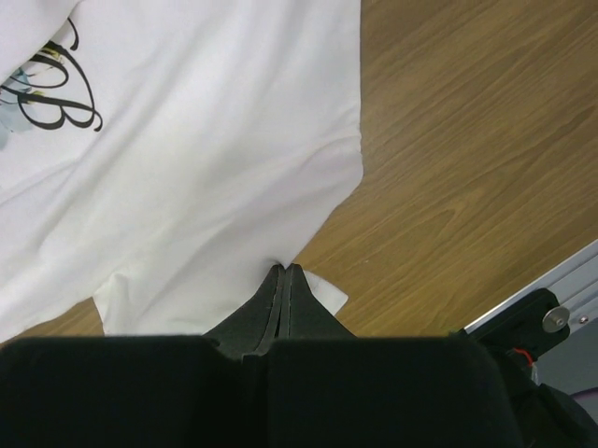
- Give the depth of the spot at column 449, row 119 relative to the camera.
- approx. 26.8 cm
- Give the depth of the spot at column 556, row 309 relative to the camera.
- approx. 35.2 cm
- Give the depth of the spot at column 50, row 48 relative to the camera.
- approx. 20.8 cm
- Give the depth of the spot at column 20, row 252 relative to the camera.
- approx. 24.5 cm
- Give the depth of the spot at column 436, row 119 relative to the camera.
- approx. 26.7 cm
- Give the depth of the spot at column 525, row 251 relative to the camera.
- approx. 32.6 cm
